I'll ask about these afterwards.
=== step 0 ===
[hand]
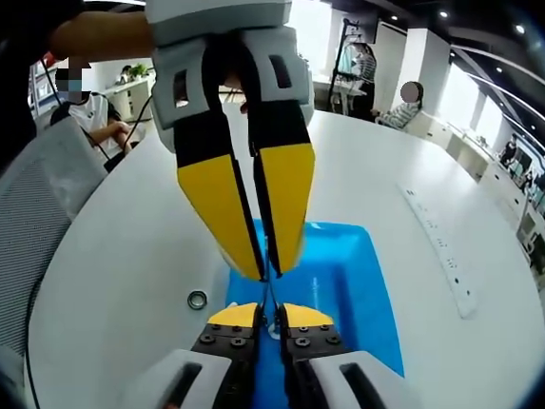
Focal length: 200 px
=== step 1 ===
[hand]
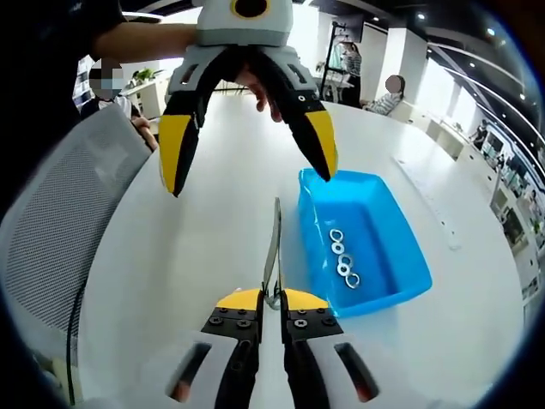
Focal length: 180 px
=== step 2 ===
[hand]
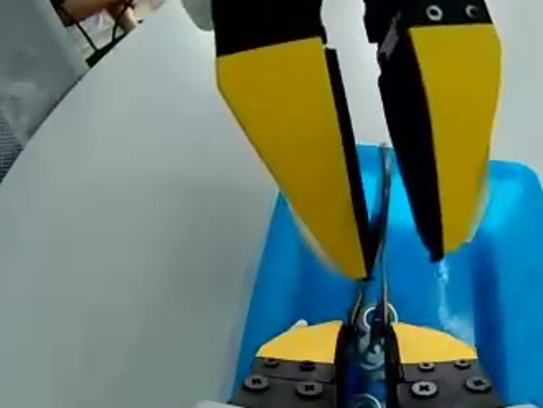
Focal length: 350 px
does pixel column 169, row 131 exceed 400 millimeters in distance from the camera no
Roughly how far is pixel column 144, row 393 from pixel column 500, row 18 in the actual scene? 553 millimeters
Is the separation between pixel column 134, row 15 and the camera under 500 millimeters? no
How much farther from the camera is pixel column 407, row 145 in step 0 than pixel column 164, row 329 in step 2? 413 millimeters
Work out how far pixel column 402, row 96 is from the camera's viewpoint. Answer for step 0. 1449 millimeters
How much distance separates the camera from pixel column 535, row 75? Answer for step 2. 267 millimeters
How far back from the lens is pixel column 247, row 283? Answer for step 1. 167 millimeters
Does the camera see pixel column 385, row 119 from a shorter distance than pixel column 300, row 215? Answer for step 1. no
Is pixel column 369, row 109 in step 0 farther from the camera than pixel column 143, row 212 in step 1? yes
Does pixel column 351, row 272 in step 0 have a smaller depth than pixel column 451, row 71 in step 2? no
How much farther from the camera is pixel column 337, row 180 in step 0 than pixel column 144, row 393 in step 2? 182 millimeters
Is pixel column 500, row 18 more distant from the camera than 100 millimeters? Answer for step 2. yes
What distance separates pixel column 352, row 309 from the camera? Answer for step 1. 105 millimeters
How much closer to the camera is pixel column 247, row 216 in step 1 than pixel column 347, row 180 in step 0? 112 millimeters
